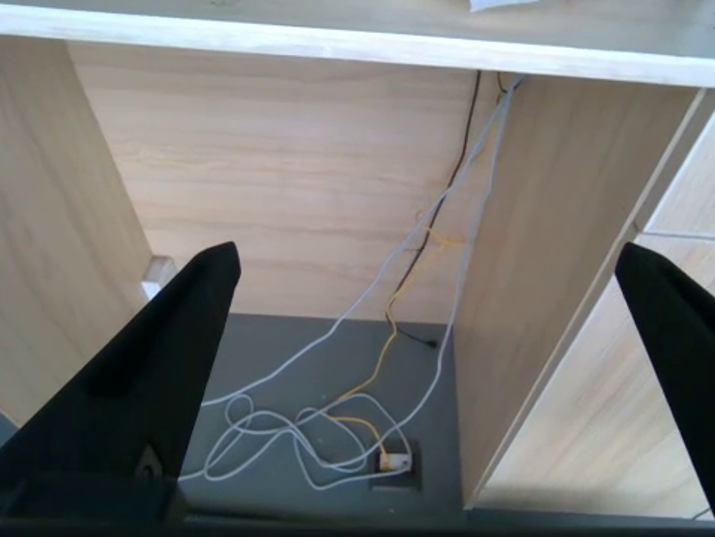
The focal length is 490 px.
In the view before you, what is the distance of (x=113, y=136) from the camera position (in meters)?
1.035

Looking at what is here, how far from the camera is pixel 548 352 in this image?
2.007 feet

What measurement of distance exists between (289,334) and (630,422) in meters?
0.905

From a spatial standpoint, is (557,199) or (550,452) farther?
(550,452)

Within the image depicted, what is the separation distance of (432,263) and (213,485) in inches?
27.56

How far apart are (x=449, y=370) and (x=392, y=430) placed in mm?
213

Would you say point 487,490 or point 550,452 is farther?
point 487,490

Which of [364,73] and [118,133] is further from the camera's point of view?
[118,133]

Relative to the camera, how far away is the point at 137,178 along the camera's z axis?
110.8 cm

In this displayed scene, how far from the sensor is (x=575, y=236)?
55.3cm

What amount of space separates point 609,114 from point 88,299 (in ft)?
3.157

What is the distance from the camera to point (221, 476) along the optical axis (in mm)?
1147

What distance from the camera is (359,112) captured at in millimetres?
935

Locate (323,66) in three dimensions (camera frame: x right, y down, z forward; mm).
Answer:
(-54, -347, 885)

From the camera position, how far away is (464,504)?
103.8cm

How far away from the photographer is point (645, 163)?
1.317 ft

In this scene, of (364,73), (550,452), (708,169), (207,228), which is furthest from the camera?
(207,228)

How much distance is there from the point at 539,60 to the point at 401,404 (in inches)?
41.24

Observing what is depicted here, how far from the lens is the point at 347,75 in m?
0.888

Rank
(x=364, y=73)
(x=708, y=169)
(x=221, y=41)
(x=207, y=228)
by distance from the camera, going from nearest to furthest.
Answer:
(x=221, y=41), (x=708, y=169), (x=364, y=73), (x=207, y=228)

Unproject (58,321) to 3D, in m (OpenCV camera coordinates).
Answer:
(-0.531, 0.096, 0.951)

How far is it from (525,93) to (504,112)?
0.084 meters

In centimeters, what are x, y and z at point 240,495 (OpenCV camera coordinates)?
(-25.1, 49.7, 112.0)
